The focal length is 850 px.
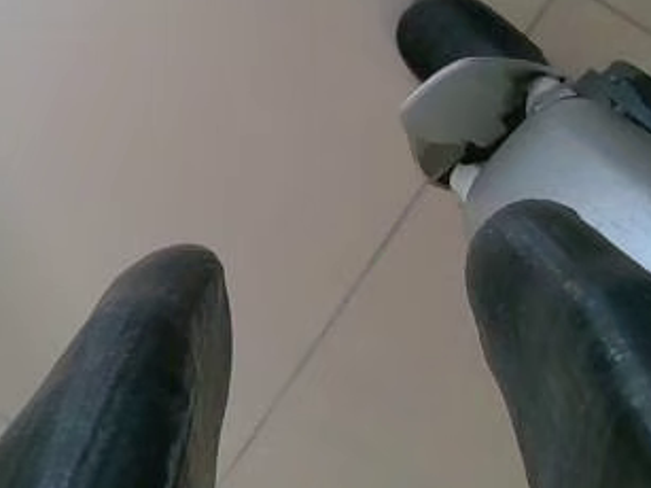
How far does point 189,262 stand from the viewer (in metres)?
0.09

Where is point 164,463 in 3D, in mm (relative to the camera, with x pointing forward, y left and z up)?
(63, 12, -16)

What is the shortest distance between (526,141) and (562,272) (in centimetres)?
17.9

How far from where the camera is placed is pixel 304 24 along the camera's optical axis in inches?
25.70

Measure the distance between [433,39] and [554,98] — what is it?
382mm

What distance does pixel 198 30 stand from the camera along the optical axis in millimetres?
667

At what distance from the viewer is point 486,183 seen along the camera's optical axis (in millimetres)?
272

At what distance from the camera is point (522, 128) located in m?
0.27

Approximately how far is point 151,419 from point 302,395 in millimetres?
731

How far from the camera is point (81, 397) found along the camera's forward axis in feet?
0.21

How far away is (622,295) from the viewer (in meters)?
0.07

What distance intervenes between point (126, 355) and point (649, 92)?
19.6 cm

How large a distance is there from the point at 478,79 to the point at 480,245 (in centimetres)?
18.5

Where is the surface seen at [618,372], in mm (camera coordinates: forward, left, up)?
(69, -23, -10)

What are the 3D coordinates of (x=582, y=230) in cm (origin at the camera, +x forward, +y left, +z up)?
(9.0, -2.7, 0.2)

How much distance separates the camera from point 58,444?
61mm

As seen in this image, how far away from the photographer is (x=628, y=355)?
69 millimetres

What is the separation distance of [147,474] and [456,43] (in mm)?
579
